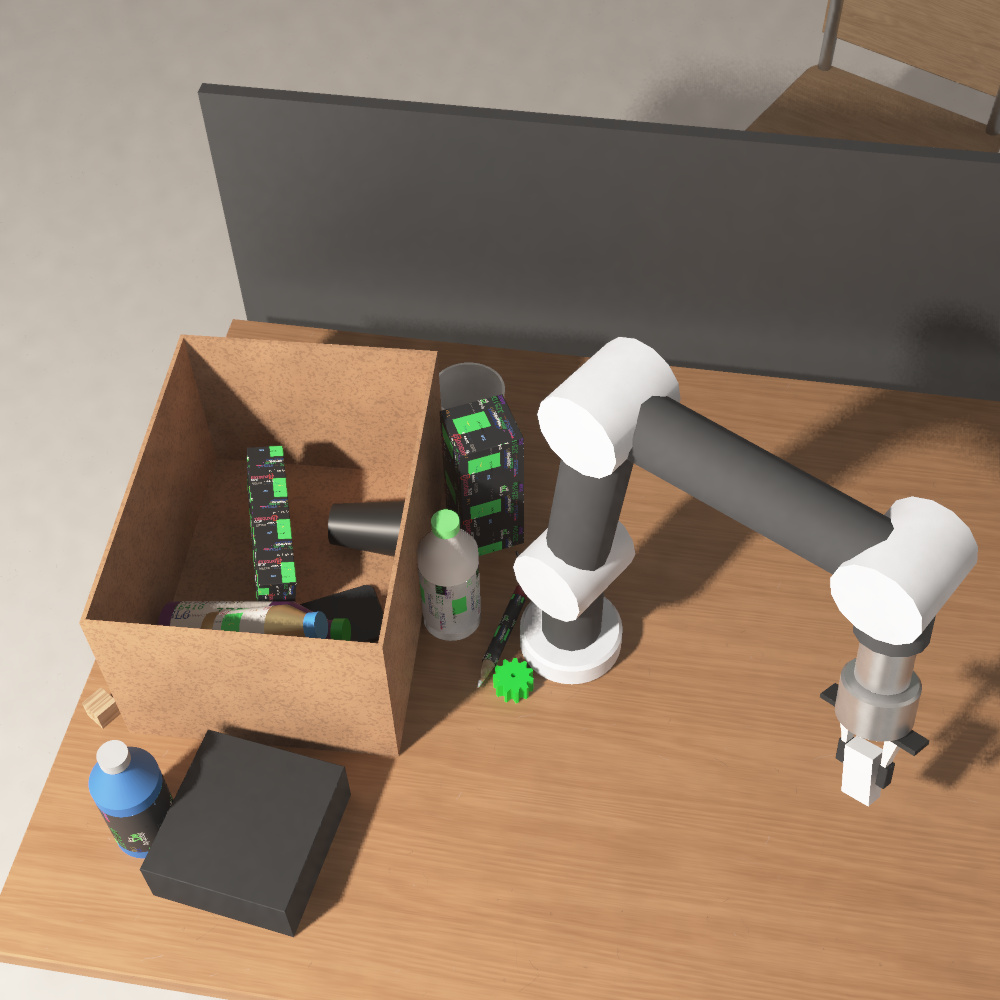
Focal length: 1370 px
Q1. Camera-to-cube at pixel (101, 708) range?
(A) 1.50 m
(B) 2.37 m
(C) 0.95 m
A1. A

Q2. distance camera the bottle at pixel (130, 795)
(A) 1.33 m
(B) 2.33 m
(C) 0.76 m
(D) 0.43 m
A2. A

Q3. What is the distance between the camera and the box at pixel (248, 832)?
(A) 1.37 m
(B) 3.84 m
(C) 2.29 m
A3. A

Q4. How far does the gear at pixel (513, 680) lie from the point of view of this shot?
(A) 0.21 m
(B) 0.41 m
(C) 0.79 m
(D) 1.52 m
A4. D

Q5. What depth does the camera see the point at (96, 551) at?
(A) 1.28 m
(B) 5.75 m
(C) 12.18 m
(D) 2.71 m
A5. D

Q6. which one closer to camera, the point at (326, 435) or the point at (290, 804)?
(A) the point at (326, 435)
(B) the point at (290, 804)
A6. B

